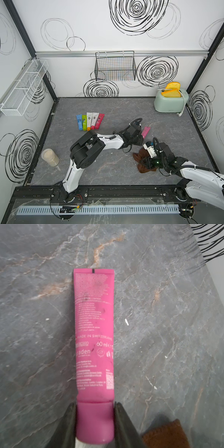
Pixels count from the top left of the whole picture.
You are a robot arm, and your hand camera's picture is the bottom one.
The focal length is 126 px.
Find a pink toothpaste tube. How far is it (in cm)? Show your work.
Position in the image: (93, 332)
Opposite edges: (75, 358), (112, 358)
Apparent span = 112 - 75 = 37 px
Physical span ≈ 3.0 cm
Distance = focal length * physical span / apparent span = 126 * 3.0 / 37 = 10.2 cm
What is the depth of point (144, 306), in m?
0.185
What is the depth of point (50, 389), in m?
0.110
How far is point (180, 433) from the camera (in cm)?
15.3
